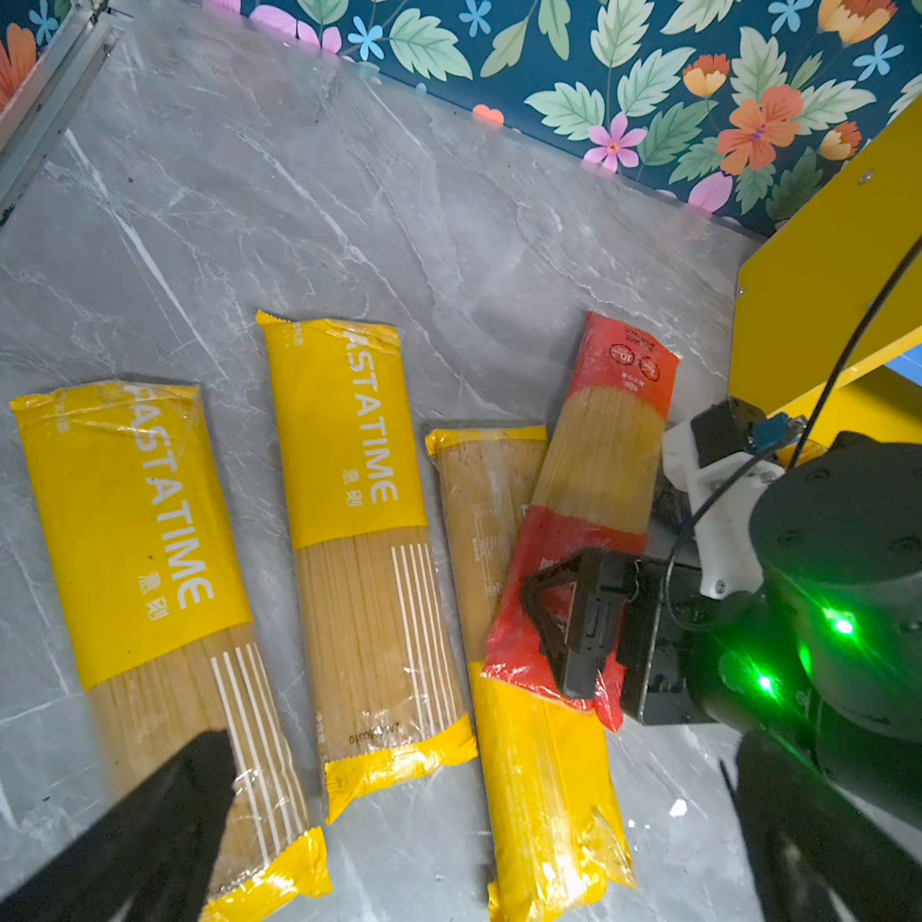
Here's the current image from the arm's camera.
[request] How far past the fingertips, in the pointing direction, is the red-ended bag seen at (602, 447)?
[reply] approximately 26cm
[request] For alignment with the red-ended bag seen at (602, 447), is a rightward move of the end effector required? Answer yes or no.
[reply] yes
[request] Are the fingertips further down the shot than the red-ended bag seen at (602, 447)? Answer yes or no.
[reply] yes
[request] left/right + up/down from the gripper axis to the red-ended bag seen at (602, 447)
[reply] right: 8cm, down: 6cm
